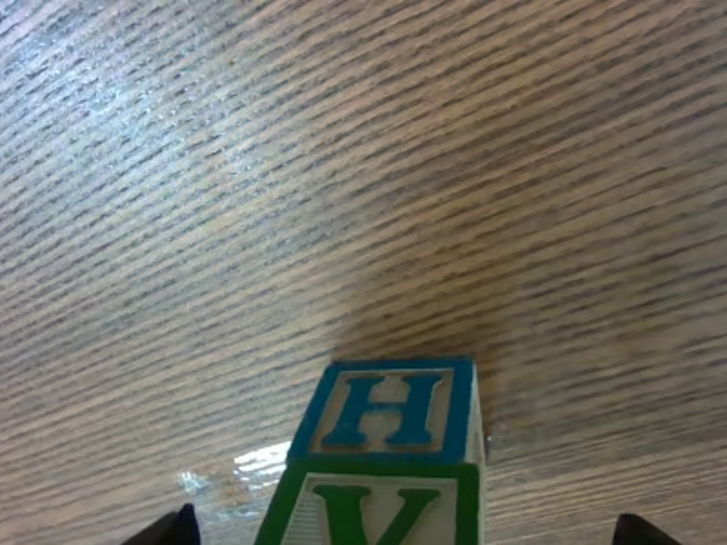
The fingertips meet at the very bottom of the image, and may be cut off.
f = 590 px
Prompt: From where this photo was taken, how far away is the blue-faced top cube, in centimetres? Number only.
Response: 9.9

Prompt: Operator question: how far should I jog the arm left/right and up/down to center on the blue-faced top cube, in centimetres? Number only. Use signs: + is right and down.
Response: [-0.1, -1.7]

